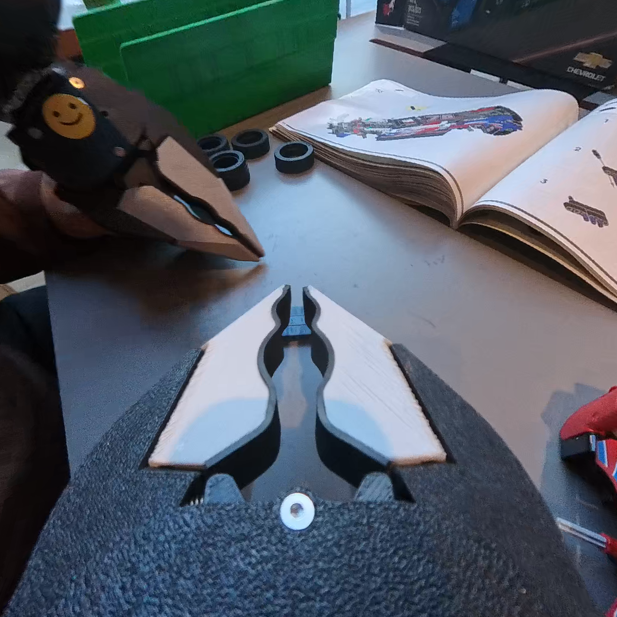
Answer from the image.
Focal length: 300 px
**Question:** The manual near (445,136) — depth? Reply in plain English.
**Answer:** 0.278 meters from the camera.

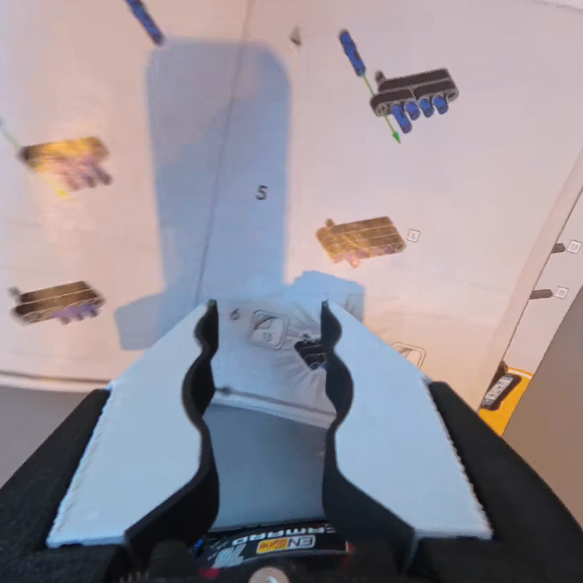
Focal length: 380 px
**Question:** Pixel (339,409) — depth? Reply in plain English.
**Answer:** 0.104 meters from the camera.

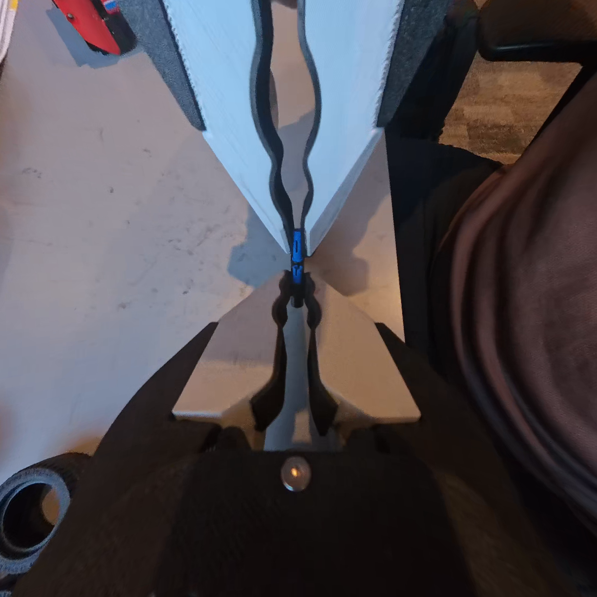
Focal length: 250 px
**Question:** Pixel (560,153) — depth? Reply in plain English.
**Answer:** 0.180 meters from the camera.

